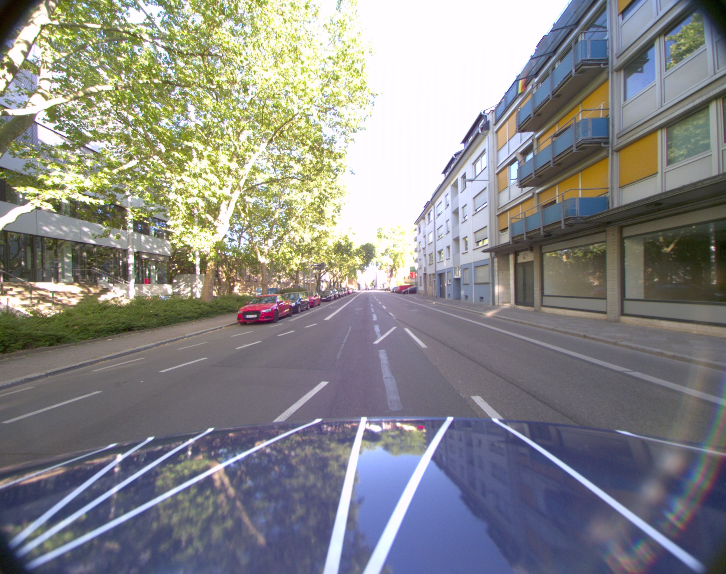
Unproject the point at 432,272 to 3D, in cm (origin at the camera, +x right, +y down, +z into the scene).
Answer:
(927, -230, 3479)

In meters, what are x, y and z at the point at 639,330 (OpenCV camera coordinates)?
(8.68, 1.29, 8.06)

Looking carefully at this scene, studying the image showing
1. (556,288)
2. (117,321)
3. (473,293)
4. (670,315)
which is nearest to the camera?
(670,315)

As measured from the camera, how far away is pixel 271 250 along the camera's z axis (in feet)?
85.8

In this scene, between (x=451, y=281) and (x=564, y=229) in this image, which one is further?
(x=451, y=281)

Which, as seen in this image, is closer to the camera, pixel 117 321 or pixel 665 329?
pixel 665 329

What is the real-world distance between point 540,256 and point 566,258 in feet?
3.87

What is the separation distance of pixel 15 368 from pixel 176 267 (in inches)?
1405

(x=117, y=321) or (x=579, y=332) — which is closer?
(x=579, y=332)

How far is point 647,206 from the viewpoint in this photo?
7.00 metres

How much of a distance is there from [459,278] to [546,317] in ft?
43.5

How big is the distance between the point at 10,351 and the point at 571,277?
66.2 ft

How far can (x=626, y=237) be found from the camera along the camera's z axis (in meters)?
8.61

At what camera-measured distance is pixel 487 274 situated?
738 inches

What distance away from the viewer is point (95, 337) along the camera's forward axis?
820 cm

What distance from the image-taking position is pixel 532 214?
13.4 meters

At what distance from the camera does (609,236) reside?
907 centimetres

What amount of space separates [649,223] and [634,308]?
2.73 metres

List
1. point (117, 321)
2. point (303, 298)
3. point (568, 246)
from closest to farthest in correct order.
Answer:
point (117, 321)
point (568, 246)
point (303, 298)

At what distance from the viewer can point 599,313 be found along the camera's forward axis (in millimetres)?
9717

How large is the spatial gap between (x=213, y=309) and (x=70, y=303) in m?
6.85

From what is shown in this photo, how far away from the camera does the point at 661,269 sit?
41.7ft

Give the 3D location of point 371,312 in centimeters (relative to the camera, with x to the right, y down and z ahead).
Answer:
(46, 150, 1681)
